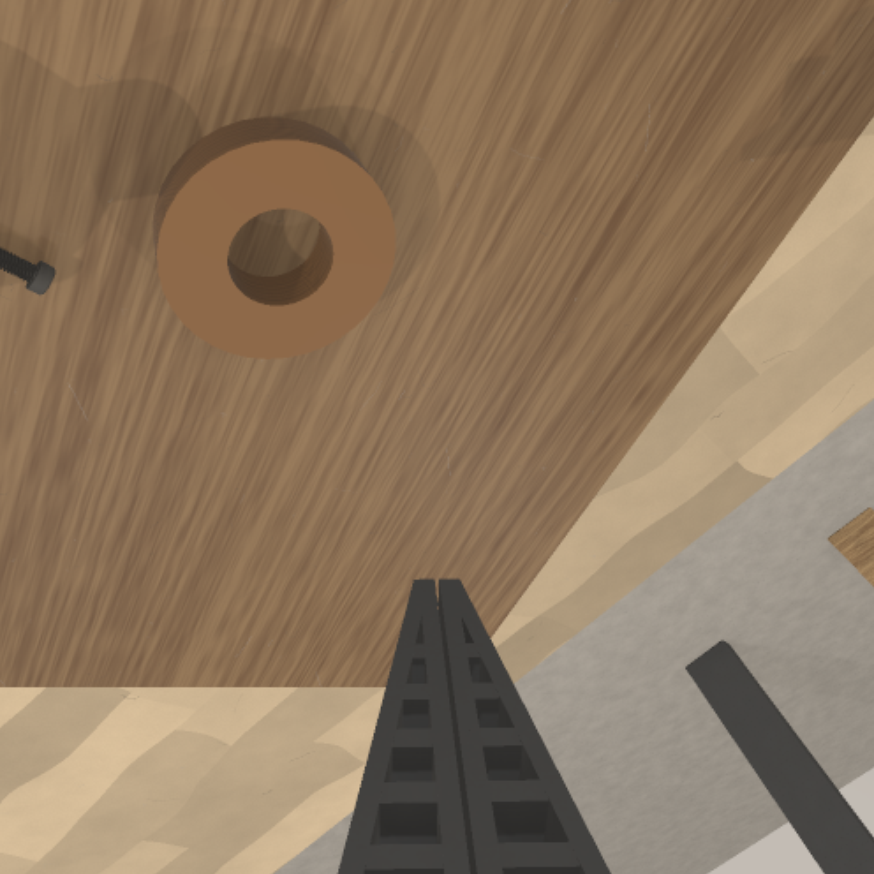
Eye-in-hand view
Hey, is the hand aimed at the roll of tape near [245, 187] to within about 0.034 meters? nope
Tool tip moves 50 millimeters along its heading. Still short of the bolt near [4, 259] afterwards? yep
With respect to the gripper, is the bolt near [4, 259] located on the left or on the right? Left for the bolt near [4, 259].
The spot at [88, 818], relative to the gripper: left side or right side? Left.
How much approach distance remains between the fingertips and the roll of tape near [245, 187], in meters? It's 0.113 meters.
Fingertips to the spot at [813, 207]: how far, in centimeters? About 25.8 centimeters.
